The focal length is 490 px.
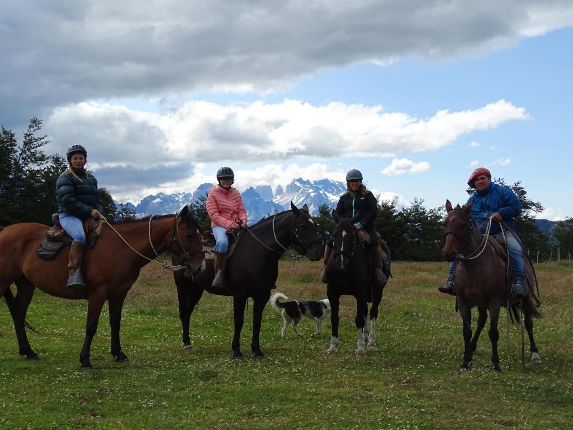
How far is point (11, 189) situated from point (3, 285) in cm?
4681

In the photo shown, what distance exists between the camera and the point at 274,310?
17484 millimetres

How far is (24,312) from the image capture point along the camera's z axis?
416 inches

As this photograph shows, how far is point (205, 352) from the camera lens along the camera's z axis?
11070mm

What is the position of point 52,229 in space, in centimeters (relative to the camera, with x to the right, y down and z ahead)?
(-460, 28, 965)

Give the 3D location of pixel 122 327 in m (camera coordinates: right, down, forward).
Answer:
(-4.78, 3.27, 14.30)

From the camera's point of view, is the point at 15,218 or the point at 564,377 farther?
the point at 15,218

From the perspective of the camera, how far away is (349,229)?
34.3ft

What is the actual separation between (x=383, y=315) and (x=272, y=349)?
6.15 metres

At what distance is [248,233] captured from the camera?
1089 centimetres

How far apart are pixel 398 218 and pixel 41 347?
53.6 meters

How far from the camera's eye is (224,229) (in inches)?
424

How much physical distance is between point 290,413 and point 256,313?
3.87 metres

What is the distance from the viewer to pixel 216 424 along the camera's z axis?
636cm

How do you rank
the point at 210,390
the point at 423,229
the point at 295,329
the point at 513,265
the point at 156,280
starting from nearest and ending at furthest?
the point at 210,390 < the point at 513,265 < the point at 295,329 < the point at 156,280 < the point at 423,229

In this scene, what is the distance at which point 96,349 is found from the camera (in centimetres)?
1118

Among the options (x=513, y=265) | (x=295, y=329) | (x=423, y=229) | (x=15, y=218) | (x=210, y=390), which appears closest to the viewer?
(x=210, y=390)

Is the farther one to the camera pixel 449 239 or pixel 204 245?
pixel 204 245

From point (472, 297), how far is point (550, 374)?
1.98m

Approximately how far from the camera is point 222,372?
9.00m

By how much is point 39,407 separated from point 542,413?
23.5 ft

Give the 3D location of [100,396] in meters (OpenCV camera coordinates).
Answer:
(-2.86, 2.79, 7.55)

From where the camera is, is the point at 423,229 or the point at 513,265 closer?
the point at 513,265
